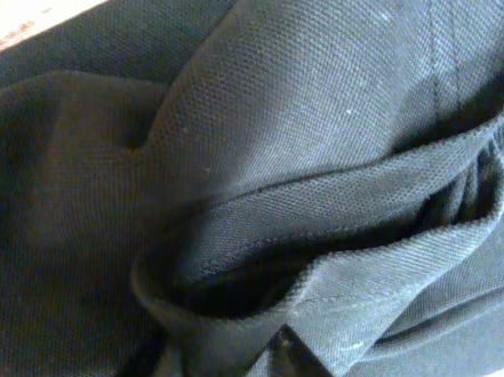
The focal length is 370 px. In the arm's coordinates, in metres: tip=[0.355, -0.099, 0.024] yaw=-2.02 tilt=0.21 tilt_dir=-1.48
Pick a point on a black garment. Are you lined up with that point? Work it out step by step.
Black garment: pixel (297, 166)
Where the gripper would land: (224, 337)
Error right in the image: about 0.017 m
Error up in the image: about 0.044 m
Image right, in the arm's axes = (cos(yaw), sin(yaw)) = (cos(-2.02), sin(-2.02)) = (-0.434, -0.901)
Image up, in the arm's axes = (-sin(yaw), cos(yaw)) = (0.901, -0.434)
Move = error right * image right + error up * image up = 0.017 * (-0.434, -0.901) + 0.044 * (0.901, -0.434) = (0.032, -0.034) m
Target = tip + move = (0.355, -0.099) + (0.032, -0.034) = (0.387, -0.133) m
Length of the move = sqrt(0.032^2 + (-0.034)^2) = 0.047 m
Lined up (within 0.02 m)? 0.047 >= 0.02, so no
